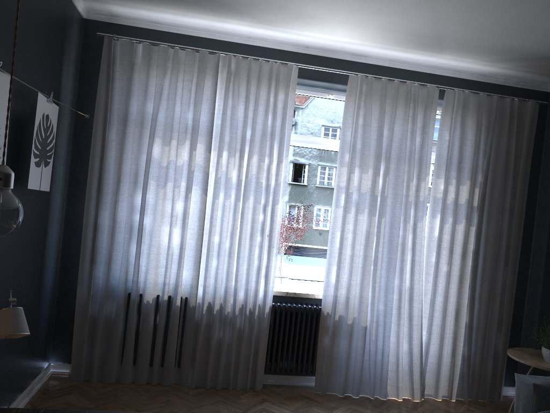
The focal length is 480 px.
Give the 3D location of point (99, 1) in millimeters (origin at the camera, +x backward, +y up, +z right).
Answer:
(-3668, 1637, -1351)

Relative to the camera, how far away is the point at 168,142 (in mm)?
3873

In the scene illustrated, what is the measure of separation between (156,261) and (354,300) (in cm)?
171

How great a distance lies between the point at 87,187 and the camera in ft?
12.4

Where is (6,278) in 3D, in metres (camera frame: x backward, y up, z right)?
(-2.88, -0.39, -1.62)

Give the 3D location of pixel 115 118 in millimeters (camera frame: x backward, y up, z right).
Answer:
(-3849, 776, -1291)

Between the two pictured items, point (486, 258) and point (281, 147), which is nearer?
point (281, 147)

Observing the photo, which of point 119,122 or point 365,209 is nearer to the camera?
point 119,122

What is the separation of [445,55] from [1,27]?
3283mm

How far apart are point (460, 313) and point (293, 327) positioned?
4.99 feet

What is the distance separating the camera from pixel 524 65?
13.4 feet

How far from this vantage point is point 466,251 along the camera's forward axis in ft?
14.0

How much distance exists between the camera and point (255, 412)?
3632 mm

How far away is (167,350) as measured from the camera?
391 centimetres

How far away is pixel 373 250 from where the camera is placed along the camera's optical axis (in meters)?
4.14

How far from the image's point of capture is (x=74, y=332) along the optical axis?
380cm

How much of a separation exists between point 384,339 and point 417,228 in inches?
39.5

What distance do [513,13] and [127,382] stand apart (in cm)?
394

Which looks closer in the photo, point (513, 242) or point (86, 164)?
point (86, 164)

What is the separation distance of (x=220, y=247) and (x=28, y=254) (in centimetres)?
141

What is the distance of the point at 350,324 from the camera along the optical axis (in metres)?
4.12
